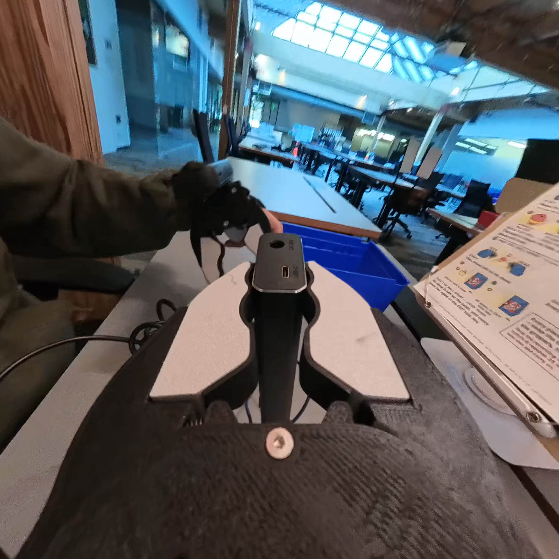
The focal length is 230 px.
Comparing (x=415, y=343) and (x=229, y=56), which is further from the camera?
(x=229, y=56)

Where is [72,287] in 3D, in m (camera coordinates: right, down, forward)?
(-0.372, 0.015, 0.420)

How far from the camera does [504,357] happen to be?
309 millimetres

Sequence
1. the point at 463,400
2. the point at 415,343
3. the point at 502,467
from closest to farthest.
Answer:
the point at 502,467
the point at 463,400
the point at 415,343

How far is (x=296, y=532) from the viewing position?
0.039 m

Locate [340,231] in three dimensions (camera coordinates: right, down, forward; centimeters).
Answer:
(24.4, -19.4, 94.0)

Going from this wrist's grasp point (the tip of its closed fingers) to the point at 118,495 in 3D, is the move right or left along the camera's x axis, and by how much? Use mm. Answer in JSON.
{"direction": "left", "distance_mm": 30}

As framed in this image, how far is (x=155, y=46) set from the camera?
423.2 centimetres

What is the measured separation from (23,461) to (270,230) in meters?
0.333

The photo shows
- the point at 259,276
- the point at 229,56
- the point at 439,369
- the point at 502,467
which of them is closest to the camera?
the point at 259,276

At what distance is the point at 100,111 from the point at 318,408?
17.593ft

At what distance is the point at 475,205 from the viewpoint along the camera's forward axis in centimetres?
370.9

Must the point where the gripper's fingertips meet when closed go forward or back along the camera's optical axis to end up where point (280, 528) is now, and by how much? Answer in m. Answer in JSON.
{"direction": "back", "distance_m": 0.105}

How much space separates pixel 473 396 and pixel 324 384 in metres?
0.485

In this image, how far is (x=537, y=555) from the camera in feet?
0.132

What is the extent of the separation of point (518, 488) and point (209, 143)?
1.584 metres

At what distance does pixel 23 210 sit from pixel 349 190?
513.5 centimetres

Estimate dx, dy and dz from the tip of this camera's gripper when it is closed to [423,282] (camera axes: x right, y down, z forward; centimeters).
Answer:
(27.4, 1.3, 30.3)

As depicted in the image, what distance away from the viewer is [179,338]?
0.080m

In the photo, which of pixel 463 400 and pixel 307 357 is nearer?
pixel 307 357

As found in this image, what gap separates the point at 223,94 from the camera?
4448 mm

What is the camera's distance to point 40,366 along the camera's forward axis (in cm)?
27.3

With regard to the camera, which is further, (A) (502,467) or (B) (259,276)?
(A) (502,467)

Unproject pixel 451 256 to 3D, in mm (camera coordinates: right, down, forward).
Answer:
(327, -43, 445)

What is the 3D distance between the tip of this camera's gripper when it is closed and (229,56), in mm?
5731

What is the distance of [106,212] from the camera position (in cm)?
34.2

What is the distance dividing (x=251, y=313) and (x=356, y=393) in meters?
0.057
